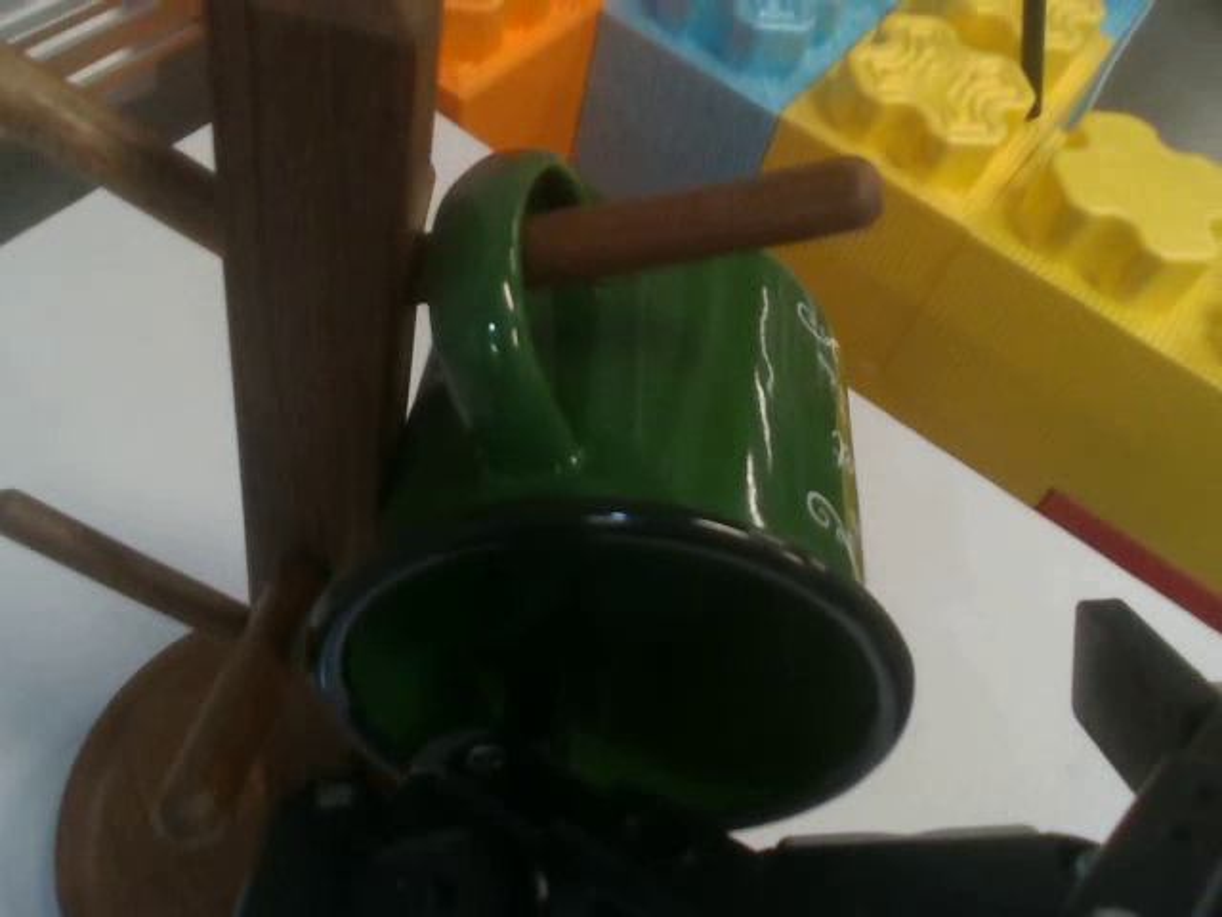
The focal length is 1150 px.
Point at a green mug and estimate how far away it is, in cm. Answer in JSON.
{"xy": [667, 480], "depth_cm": 15.9}
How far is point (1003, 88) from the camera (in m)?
0.87
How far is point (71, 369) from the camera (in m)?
0.45
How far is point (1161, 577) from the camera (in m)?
0.85
